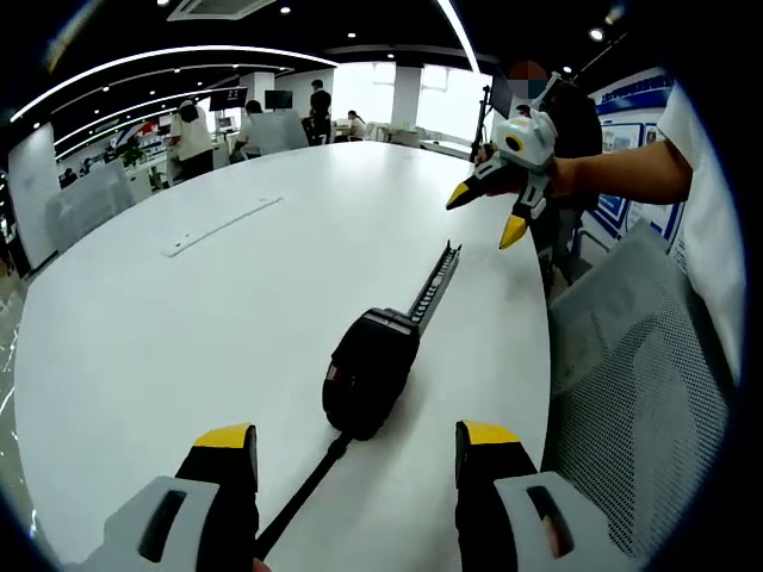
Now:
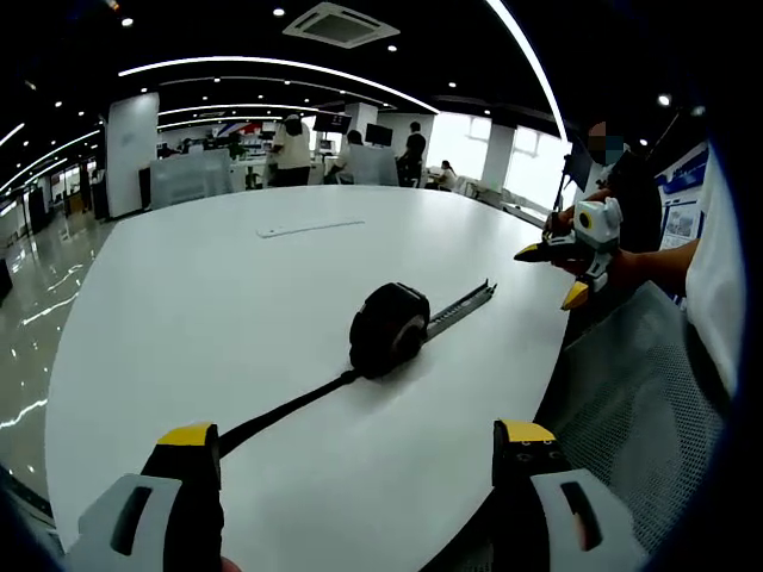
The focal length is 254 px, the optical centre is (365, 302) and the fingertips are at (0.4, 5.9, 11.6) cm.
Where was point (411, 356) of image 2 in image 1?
[403, 387]
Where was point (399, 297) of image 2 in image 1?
[381, 338]
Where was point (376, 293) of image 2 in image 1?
[344, 343]
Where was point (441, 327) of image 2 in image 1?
[423, 324]
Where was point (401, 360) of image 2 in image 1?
[395, 401]
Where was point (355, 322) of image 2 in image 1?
[327, 390]
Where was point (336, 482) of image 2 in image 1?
out of view
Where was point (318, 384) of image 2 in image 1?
[308, 473]
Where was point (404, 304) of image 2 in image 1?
[391, 347]
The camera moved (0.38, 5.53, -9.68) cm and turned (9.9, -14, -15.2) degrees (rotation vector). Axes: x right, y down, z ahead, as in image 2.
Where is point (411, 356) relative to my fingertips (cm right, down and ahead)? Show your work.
In image 1: (403, 387)
Lens distortion: small
Corrected for the turn = (403, 387) rotated by (-9.9, 14, 15.2) degrees = (441, 463)
Parallax in y = 463 - 356 = 107 px
Pixels from centre = 463 - 302 = 161 px
Depth = (focal length · move down - pixels from centre · move ahead) / parallax = (254 · 5.53 - 161 · (-9.68)) / 107 = (1404.62 - (-1558.48)) / 107 = 2963.1 / 107 = 27.7 cm
Right of the camera ≈ 5.2 cm
Down from the camera ≈ 6.1 cm
Offset = (right, down, depth) - fingertips = (5.2, 6.1, 27.7) - (0.4, 5.9, 11.6) = (4.8, 0.2, 16.1) cm
Between the fingers? no
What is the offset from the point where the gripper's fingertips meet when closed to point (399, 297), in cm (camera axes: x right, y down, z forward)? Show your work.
In image 1: (381, 338)
Lens distortion: small
Corrected for the turn = (381, 338) rotated by (-9.9, 14, 15.2) degrees = (430, 399)
Parallax in y = 399 - 297 = 102 px
Pixels from centre = 399 - 302 = 97 px
Depth = (focal length · move down - pixels from centre · move ahead) / parallax = (254 · 5.53 - 97 · (-9.68)) / 102 = (1404.62 - (-938.96)) / 102 = 2343.58 / 102 = 23.0 cm
Right of the camera = (x - centre x) · depth / focal length = (399 - 365) · 23.0 / 254 = 3.1 cm
Down from the camera = (y - centre y) · depth / focal length = (297 - 302) · 23.0 / 254 = -0.5 cm
Offset = (right, down, depth) - fingertips = (3.1, -0.5, 23.0) - (0.4, 5.9, 11.6) = (2.7, -6.4, 11.4) cm
Between the fingers? no
